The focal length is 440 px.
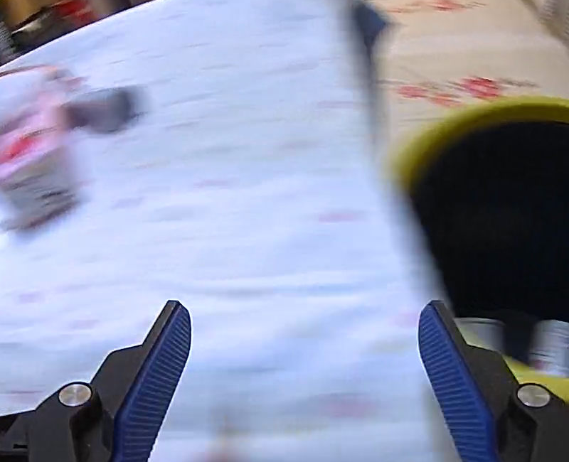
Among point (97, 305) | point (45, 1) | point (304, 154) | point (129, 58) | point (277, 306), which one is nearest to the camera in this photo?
point (277, 306)

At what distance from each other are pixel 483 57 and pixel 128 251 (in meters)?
1.371

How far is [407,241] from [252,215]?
72mm

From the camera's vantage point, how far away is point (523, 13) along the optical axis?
139.5 cm

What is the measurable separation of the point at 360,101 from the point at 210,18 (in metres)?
0.234

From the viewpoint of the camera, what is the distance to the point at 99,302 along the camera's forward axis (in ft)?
0.619

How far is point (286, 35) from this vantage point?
32.9cm

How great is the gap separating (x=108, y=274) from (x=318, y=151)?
123 millimetres

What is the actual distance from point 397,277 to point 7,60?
7.494ft

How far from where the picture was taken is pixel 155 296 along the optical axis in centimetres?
18.4

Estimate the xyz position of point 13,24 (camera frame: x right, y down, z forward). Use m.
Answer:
(-1.381, -1.002, 1.708)

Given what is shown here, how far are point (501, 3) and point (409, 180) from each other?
5.727 feet

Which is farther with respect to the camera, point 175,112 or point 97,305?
point 175,112

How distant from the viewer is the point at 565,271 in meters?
0.316

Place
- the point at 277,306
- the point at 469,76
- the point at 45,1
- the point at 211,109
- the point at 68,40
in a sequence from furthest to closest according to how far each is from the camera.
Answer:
1. the point at 45,1
2. the point at 469,76
3. the point at 68,40
4. the point at 211,109
5. the point at 277,306

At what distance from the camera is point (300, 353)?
0.151 metres

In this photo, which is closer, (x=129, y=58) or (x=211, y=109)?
(x=211, y=109)

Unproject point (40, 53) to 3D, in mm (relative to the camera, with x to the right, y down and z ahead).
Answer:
(-317, -220, 465)

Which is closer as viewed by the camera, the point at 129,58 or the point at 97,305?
the point at 97,305

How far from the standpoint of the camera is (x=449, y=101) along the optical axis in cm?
110.6

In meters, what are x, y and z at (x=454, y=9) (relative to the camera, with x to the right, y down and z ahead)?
(0.693, -0.901, 1.532)

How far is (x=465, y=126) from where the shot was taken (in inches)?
11.27

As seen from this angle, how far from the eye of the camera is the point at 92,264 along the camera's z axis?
0.207m
